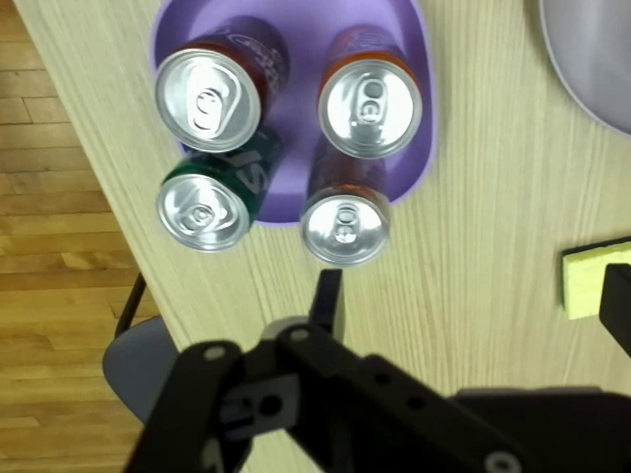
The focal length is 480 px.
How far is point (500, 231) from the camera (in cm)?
42.1
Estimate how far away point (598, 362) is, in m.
0.509
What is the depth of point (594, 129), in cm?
37.3
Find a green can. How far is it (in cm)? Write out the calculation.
Location: (213, 191)
Edge pixels: (180, 163), (262, 204)
Span in pixels = √((262 − 180)² + (204 − 163)²) = 92 px
Physical span ≈ 5.2 cm
Distance = focal length × physical span / span in pixels = 480 × 5.2 / 92 = 27.1 cm
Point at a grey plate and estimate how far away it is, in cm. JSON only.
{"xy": [610, 37], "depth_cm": 33.4}
